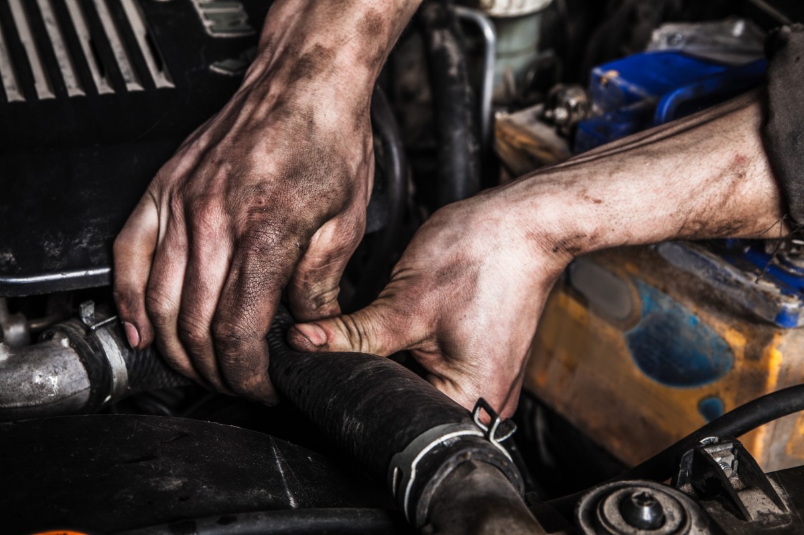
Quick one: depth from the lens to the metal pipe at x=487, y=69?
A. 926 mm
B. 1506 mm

A

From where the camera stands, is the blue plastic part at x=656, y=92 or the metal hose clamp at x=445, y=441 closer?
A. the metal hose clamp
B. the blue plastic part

A

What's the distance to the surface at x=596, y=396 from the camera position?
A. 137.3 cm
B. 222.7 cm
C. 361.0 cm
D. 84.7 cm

D

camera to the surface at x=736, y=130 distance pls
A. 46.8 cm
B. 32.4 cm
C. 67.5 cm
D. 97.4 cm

C

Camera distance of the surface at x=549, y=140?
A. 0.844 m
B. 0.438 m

A

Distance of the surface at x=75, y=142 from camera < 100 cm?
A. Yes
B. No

A

